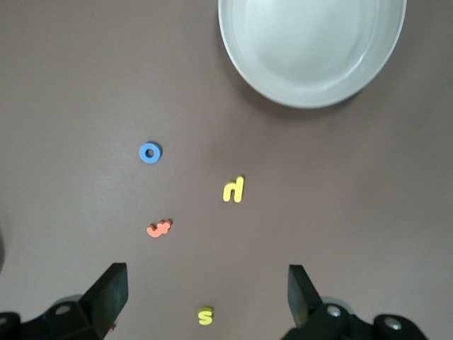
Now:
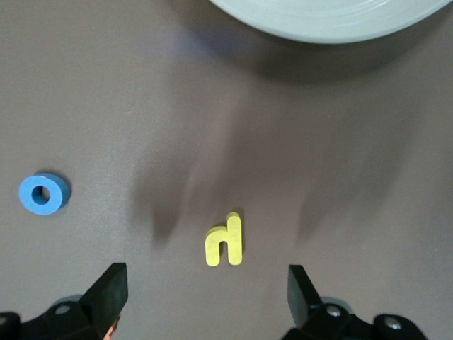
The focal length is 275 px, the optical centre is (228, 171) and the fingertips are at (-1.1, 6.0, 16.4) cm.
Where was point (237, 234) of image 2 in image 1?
[240, 186]
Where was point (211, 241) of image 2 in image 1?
[227, 188]
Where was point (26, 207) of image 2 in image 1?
[141, 159]
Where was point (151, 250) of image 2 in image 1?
[195, 188]
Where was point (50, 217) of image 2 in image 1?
[152, 164]
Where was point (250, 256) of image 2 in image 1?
[245, 199]
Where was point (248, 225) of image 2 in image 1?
[246, 183]
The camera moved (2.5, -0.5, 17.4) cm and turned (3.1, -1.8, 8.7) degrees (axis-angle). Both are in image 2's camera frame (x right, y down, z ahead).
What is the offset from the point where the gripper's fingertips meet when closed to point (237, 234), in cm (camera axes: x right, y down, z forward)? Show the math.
Match in image 1: (240, 186)
Lens distortion: small
Corrected for the turn = (240, 186) rotated by (-3.1, 1.8, -8.7) degrees = (252, 198)
Parallax in y = 198 - 234 = -36 px
Pixels from centre = 198 - 171 = 27 px
Depth = (focal length * move down - pixels from centre * move ahead) / parallax = (275 * (-0.5) - 27 * 17.4) / (-36) = (-137.5 - 469.8) / (-36) = -607.3 / (-36) = 16.9 cm
Right of the camera = (x - centre x) * depth / focal length = (237 - 228) * 16.9 / 275 = 0.6 cm
Down from the camera = (y - centre y) * depth / focal length = (234 - 171) * 16.9 / 275 = 3.9 cm
From the fingertips = (right, down, depth) - fingertips = (0.6, 3.9, 16.9) - (-1.1, 6.0, 16.4) = (1.7, -2.1, 0.5) cm
Between the fingers? no
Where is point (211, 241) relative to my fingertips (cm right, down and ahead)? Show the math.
Match in image 1: (227, 188)
Lens distortion: small
Corrected for the turn = (227, 188) rotated by (-3.1, 1.8, -8.7) degrees = (239, 202)
Parallax in y = 202 - 241 = -39 px
Pixels from centre = 202 - 171 = 31 px
Depth = (focal length * move down - pixels from centre * move ahead) / parallax = (275 * (-0.5) - 31 * 17.4) / (-39) = (-137.5 - 539.4) / (-39) = -676.9 / (-39) = 17.4 cm
Right of the camera = (x - centre x) * depth / focal length = (211 - 228) * 17.4 / 275 = -1.1 cm
Down from the camera = (y - centre y) * depth / focal length = (241 - 171) * 17.4 / 275 = 4.4 cm
From the fingertips = (right, down, depth) - fingertips = (-1.1, 4.4, 17.4) - (-1.1, 6.0, 16.4) = (0.0, -1.6, 1.0) cm
Between the fingers? maybe
